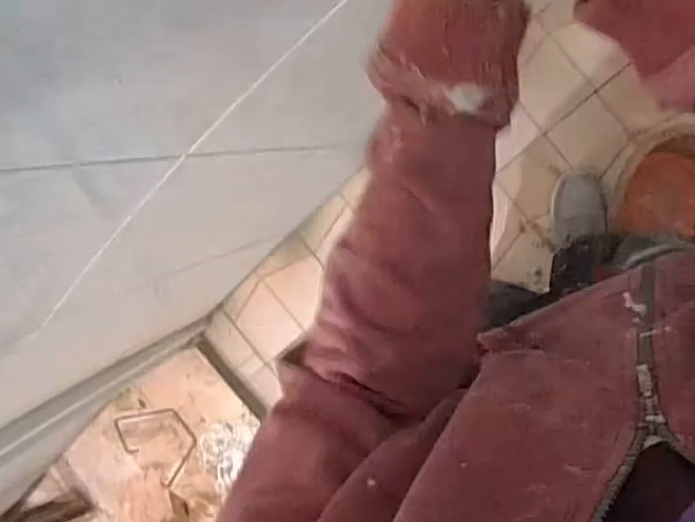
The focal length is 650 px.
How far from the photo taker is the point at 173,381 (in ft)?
4.509

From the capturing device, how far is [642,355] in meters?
0.271

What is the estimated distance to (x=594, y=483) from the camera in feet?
0.698

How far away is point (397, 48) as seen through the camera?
0.327 m

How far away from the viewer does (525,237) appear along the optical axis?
1.163 meters

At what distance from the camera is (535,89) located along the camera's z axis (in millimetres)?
1120

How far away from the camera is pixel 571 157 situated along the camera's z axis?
112.7 centimetres

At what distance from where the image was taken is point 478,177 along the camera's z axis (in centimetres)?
32.9
